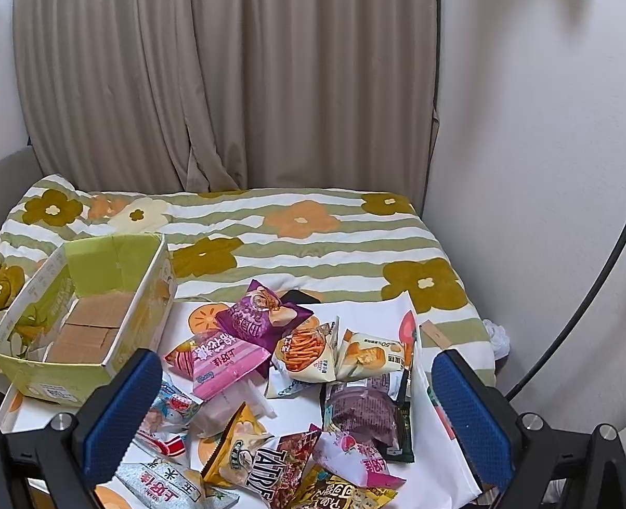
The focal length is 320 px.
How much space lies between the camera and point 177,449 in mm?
306

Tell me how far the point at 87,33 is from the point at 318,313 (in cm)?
167.0

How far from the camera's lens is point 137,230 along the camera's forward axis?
3.708ft

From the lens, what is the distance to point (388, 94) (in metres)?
1.33

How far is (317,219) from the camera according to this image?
123.0cm

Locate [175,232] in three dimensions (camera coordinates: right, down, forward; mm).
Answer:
(-532, -87, 1157)

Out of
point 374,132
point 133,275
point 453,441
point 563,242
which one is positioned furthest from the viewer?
point 374,132

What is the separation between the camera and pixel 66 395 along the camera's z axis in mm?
306

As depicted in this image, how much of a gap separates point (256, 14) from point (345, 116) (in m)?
0.65

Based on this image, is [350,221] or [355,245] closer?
[355,245]

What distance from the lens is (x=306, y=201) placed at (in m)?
1.33

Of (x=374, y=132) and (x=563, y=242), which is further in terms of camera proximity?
(x=374, y=132)

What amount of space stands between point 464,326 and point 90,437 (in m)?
0.83

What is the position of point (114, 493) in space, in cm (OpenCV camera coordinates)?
(-23.6, 29.1, 24.7)

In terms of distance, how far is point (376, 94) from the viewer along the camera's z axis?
1356 millimetres

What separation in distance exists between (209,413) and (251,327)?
14.1 cm

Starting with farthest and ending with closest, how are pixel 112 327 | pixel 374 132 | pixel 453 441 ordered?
pixel 374 132 > pixel 112 327 > pixel 453 441

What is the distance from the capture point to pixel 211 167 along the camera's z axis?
1.42 m

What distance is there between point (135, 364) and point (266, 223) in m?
1.12

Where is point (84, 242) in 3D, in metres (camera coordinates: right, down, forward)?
(-0.450, -0.027, 0.513)

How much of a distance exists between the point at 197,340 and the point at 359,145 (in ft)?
4.37

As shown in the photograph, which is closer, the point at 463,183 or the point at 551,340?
the point at 551,340

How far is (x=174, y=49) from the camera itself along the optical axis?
1.11m
